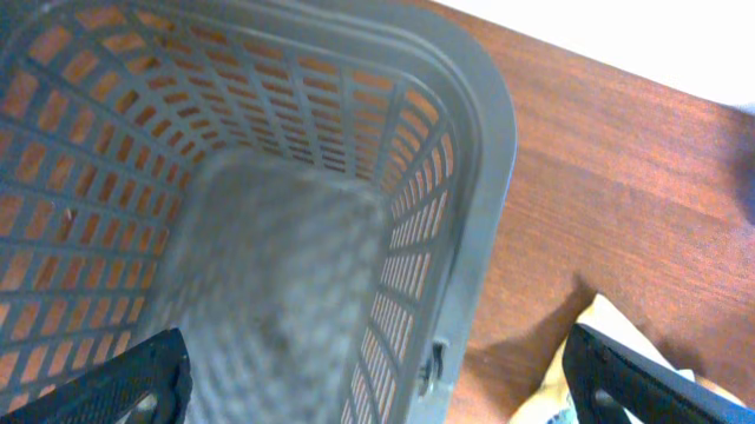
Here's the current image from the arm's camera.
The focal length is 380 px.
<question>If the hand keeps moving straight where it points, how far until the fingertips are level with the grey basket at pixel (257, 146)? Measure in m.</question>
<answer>I'd say 0.340 m.</answer>
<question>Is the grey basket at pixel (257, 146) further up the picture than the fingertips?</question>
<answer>Yes.</answer>
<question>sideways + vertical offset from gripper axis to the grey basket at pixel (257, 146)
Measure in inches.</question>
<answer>Move 5.3 in left and 1.9 in down.</answer>
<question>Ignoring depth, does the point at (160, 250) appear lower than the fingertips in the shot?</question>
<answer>No.</answer>
